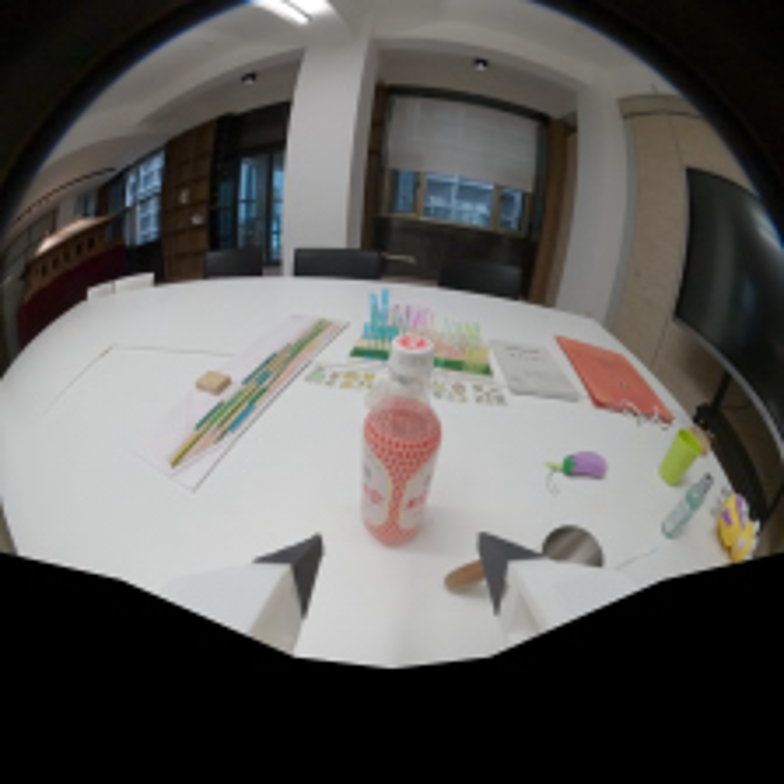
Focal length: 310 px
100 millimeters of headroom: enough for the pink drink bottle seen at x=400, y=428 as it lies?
No

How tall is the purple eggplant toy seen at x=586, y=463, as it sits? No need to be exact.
34 millimeters

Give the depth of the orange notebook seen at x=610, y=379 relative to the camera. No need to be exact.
657 millimeters

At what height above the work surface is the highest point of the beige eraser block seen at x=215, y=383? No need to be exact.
19 millimeters

